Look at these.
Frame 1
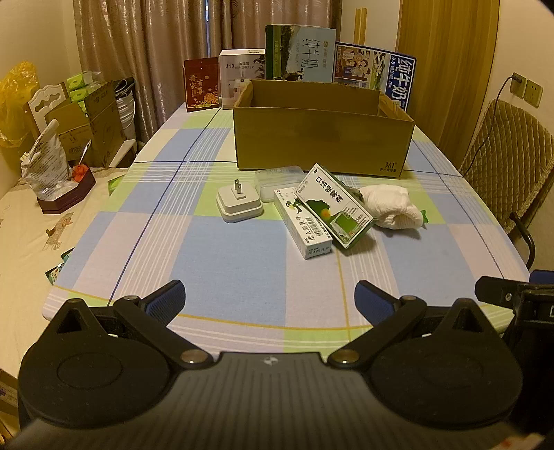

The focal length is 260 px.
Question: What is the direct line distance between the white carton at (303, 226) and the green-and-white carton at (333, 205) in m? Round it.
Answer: 0.05 m.

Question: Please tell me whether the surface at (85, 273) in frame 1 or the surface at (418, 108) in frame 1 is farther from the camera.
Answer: The surface at (418, 108) in frame 1.

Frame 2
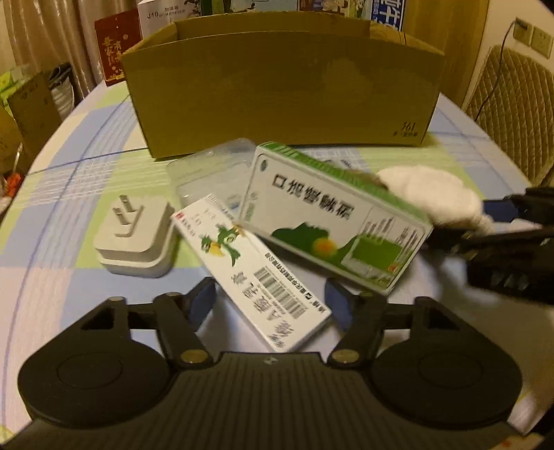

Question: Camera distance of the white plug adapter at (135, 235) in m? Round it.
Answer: 0.17 m.

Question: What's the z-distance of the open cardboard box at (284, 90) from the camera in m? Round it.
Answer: 0.22 m.

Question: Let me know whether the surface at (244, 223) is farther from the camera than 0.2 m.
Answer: No.

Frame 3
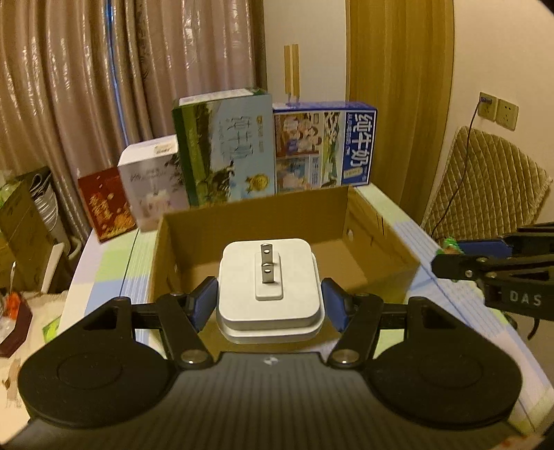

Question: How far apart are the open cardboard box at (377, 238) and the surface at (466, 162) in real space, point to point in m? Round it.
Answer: 0.67 m.

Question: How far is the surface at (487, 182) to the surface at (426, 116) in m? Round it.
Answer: 0.33 m.

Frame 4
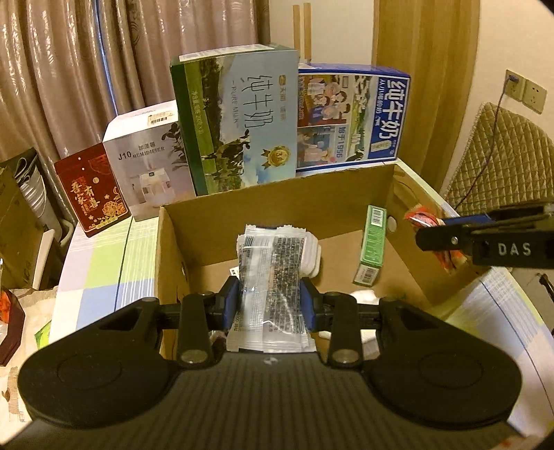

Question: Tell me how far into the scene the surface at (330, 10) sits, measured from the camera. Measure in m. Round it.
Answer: 0.57 m.

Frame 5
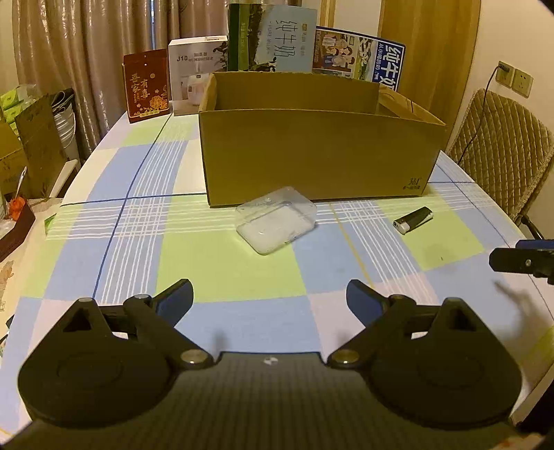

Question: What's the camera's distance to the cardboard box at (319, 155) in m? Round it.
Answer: 0.30 m.

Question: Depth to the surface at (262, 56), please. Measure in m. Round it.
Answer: 0.51 m.

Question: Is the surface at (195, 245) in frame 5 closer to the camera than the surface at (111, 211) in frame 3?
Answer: Yes.

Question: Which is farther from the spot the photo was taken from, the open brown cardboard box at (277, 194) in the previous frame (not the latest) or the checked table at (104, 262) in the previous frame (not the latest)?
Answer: The checked table.

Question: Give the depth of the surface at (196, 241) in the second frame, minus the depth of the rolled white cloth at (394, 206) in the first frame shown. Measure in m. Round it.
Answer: -0.18 m.

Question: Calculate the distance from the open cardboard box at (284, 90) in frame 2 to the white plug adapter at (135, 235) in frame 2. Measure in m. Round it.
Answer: 0.18 m.

